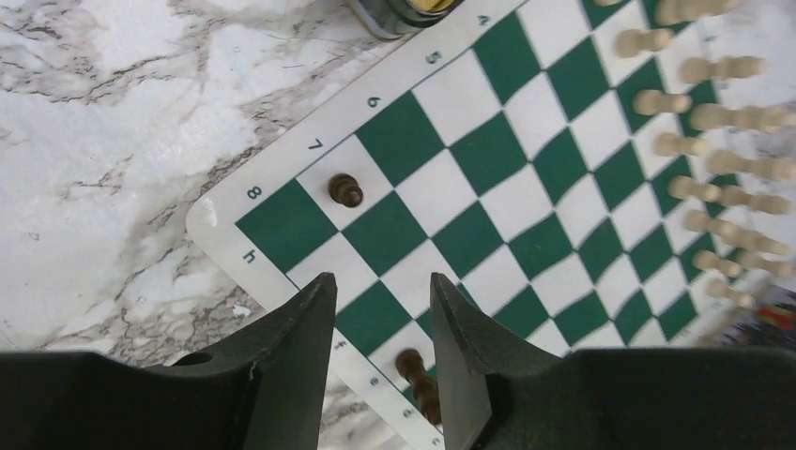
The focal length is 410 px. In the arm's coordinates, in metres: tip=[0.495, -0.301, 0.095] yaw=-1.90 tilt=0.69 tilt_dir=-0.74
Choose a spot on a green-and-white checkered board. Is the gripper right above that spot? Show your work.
Green-and-white checkered board: pixel (487, 135)
Spot straight below the gripper: (341, 231)
Error right in the picture ~ 0.084 m
Error up in the picture ~ 0.051 m
Picture right, in the arm's axes = (cos(yaw), sin(yaw)) = (cos(-1.90), sin(-1.90)) = (-0.323, -0.946)
Picture up, in the arm's axes = (-sin(yaw), cos(yaw)) = (0.946, -0.323)
Move = error right * picture right + error up * picture up = 0.084 * (-0.323, -0.946) + 0.051 * (0.946, -0.323) = (0.021, -0.096) m
New position = tip + move = (0.495, -0.301) + (0.021, -0.096) = (0.516, -0.397) m
Length of the move = sqrt(0.021**2 + (-0.096)**2) = 0.098 m
Lined up (within 0.02 m)? 0.098 >= 0.02, so no
